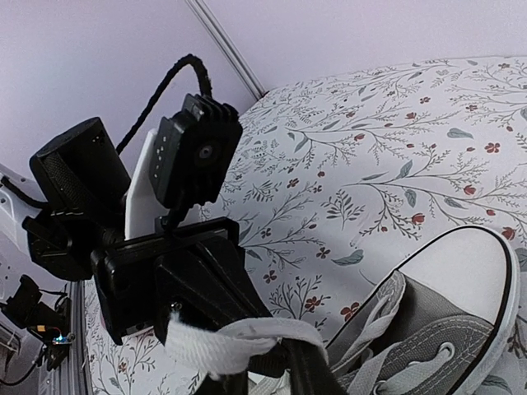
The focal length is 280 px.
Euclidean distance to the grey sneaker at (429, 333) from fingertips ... 75 millimetres
